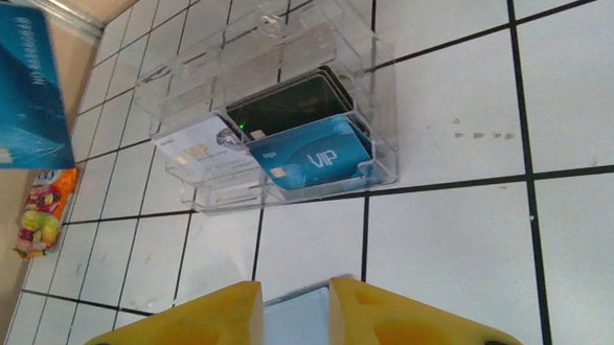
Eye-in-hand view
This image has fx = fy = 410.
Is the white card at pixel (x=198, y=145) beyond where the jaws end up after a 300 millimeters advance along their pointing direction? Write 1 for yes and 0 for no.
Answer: 0
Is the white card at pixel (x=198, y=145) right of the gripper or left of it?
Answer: left
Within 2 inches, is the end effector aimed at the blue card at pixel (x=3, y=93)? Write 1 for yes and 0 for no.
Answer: 0
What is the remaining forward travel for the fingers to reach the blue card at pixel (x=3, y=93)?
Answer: Approximately 0.057 meters.
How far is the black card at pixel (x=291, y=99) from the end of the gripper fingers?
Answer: I'd put it at 0.185 meters.
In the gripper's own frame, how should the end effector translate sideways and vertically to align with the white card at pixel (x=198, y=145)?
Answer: The gripper should go 0.074 meters left and 0.075 meters down.
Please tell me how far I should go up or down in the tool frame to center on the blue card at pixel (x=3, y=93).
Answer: The up/down offset of the blue card at pixel (x=3, y=93) from the tool axis, in the gripper frame, is 0.030 meters up.
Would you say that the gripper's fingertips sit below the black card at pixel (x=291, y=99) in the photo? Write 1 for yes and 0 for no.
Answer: 1.
